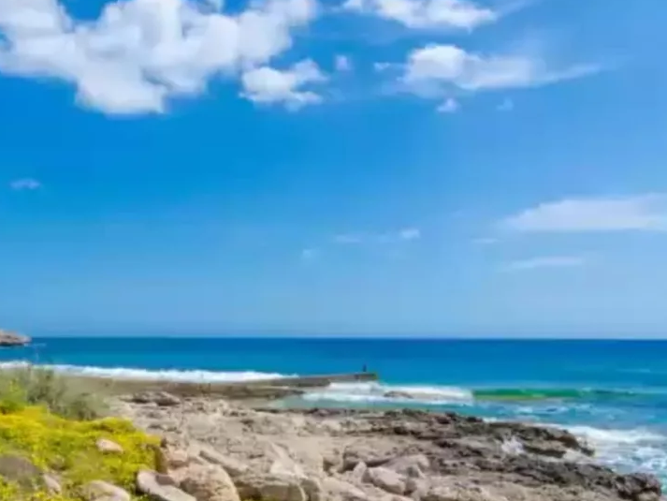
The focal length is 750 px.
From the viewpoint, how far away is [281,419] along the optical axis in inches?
1014

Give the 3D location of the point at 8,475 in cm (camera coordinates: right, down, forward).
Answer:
(-378, 262, 811)

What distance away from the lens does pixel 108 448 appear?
1030 cm

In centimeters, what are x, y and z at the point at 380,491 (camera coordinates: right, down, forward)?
(72, 391, 1209)

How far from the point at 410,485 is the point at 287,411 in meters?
16.2

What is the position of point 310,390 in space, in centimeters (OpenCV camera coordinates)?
(-140, 789, 4150)

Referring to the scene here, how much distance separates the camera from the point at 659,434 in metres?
27.9

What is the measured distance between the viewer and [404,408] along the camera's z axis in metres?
32.0

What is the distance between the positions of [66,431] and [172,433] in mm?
5880

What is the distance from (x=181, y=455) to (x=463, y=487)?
515 cm

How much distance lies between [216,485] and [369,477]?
18.9 ft

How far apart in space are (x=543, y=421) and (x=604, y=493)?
1492 centimetres

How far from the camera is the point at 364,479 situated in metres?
14.1

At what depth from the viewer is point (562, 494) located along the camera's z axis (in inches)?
636

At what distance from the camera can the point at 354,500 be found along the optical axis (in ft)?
35.5

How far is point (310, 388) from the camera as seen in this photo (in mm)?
42757

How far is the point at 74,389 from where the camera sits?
17.2 meters

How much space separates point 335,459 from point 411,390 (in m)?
24.7
